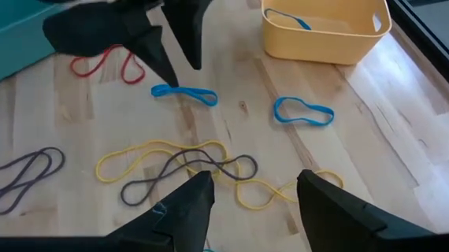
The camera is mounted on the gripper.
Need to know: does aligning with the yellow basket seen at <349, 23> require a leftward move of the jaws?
No
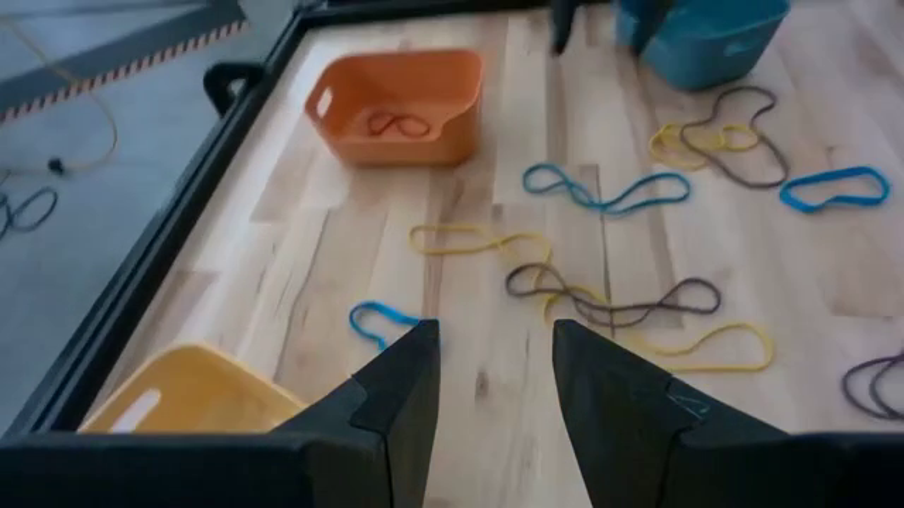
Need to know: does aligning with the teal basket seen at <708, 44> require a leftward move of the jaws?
No
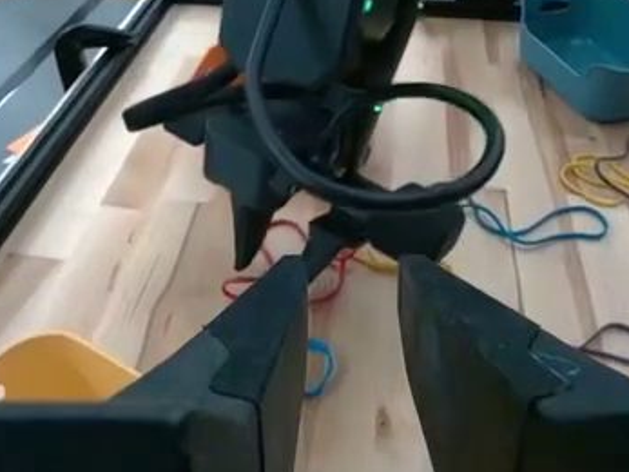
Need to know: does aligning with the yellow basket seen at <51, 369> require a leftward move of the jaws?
Yes
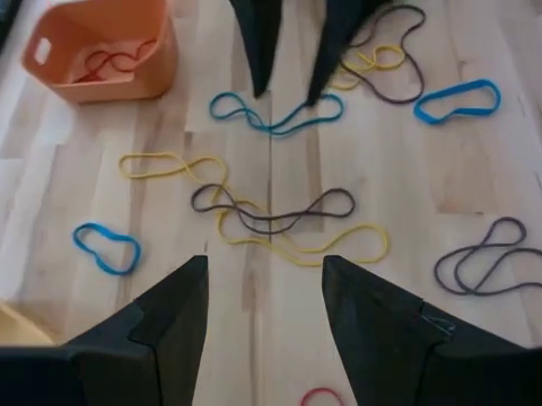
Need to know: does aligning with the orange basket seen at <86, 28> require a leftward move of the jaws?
Yes
